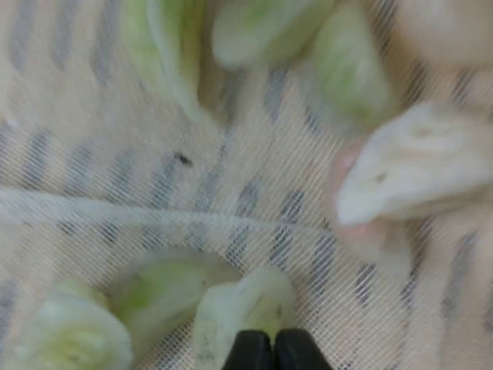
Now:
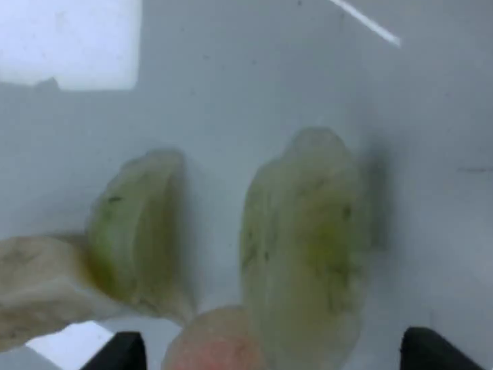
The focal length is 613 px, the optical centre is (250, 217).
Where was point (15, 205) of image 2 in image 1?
out of view
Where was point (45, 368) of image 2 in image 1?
out of view
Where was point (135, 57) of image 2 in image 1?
out of view
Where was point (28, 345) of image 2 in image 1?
out of view
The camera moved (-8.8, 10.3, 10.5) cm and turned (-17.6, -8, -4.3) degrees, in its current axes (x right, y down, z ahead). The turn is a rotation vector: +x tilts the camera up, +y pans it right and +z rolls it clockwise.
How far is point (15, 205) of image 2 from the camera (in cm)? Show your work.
In image 1: out of view, so can't triangulate
Depth by eye ≈ 18.0 cm
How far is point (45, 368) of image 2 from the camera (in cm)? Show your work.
In image 1: out of view, so can't triangulate
Depth by eye ≈ 19.2 cm
